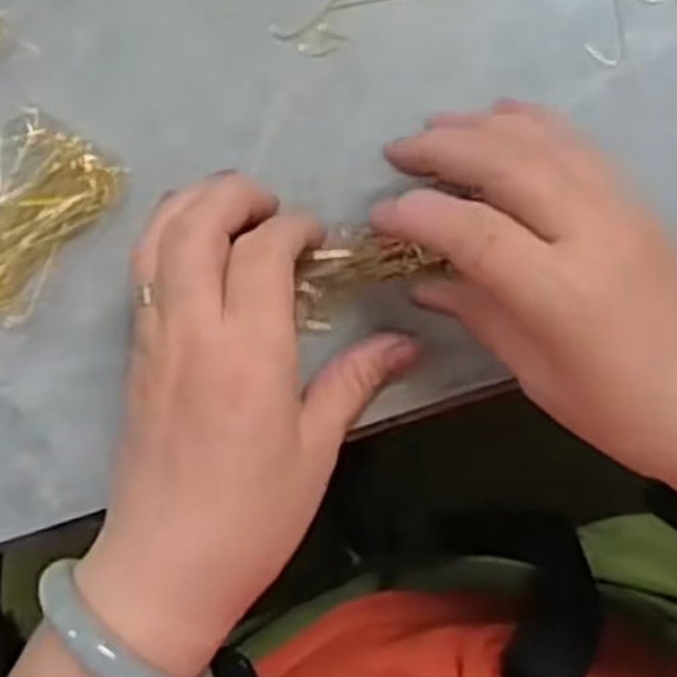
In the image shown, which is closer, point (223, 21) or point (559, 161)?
point (559, 161)

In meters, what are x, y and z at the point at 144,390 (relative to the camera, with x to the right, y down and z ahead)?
(-0.062, 0.016, 0.325)

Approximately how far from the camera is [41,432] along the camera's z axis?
36.6cm

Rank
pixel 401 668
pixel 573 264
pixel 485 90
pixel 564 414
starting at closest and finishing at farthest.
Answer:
pixel 573 264 → pixel 564 414 → pixel 485 90 → pixel 401 668

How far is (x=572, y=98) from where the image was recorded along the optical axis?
360 millimetres

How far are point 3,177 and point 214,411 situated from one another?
0.426 feet

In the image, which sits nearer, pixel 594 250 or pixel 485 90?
pixel 594 250

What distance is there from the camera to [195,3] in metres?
0.371

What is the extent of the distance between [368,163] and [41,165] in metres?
0.118

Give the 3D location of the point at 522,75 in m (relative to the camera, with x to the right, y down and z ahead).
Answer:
(0.069, -0.098, 0.362)

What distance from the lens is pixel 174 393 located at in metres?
0.314

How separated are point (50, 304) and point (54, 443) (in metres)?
0.050

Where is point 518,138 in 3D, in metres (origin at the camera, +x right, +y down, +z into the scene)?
(0.058, -0.065, 0.316)

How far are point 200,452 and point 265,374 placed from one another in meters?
0.030

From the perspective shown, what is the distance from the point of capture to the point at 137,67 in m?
0.369

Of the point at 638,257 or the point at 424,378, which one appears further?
the point at 424,378

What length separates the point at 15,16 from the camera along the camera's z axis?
368 millimetres

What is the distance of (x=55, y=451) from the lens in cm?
36.5

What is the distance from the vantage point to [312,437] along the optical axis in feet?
1.086

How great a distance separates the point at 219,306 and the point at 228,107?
0.301ft

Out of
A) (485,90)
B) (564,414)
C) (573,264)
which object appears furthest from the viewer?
(485,90)

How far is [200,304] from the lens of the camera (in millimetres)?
316

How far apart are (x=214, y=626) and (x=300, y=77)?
19.3 cm
